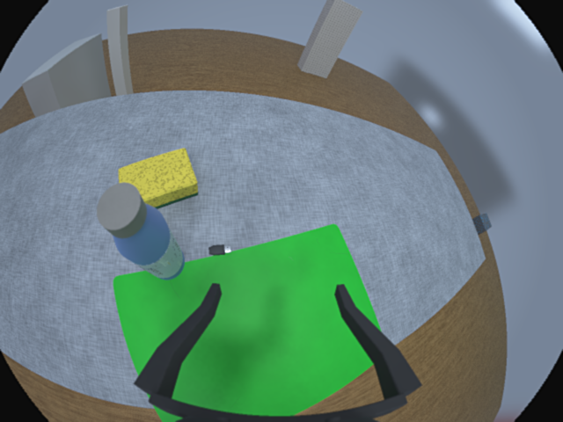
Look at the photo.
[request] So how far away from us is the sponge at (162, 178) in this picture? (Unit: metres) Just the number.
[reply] 0.202
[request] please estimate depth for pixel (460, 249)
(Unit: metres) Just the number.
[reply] 0.399
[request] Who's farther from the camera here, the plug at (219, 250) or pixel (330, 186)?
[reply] pixel (330, 186)
